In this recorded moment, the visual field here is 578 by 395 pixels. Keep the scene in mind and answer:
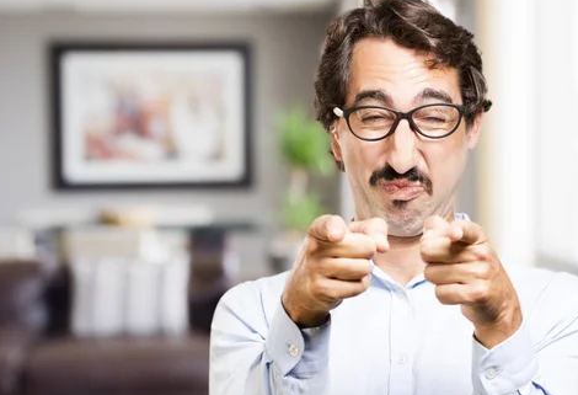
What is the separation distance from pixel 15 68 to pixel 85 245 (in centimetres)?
385

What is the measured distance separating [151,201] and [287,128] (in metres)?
1.69

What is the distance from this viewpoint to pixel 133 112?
28.9 ft

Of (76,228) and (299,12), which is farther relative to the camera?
(299,12)

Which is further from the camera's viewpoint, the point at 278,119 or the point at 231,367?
the point at 278,119

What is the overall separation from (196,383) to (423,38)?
3.22m

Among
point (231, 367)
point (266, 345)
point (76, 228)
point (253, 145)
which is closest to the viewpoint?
point (266, 345)

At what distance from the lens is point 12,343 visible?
433cm

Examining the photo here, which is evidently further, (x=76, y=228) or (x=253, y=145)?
(x=253, y=145)

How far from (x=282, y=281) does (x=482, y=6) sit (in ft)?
8.54

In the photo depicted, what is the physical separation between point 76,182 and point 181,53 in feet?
5.56

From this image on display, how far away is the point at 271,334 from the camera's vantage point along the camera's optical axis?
0.96 meters

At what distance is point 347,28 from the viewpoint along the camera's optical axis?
1.21m

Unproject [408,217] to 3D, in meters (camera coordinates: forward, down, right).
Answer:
(1.14, 0.03, 0.16)

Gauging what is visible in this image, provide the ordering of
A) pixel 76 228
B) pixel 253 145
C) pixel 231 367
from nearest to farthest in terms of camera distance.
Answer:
1. pixel 231 367
2. pixel 76 228
3. pixel 253 145

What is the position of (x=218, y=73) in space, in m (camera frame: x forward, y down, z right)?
(8.79, -1.27, -0.73)

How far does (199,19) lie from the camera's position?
880 centimetres

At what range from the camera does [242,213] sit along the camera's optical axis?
8.82 meters

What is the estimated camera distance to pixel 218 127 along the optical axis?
882 centimetres

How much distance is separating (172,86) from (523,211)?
5.85 meters

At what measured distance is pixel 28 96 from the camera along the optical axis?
877cm

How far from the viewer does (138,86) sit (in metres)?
8.81

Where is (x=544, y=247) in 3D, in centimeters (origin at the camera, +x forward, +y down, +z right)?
(347, 20, 104)
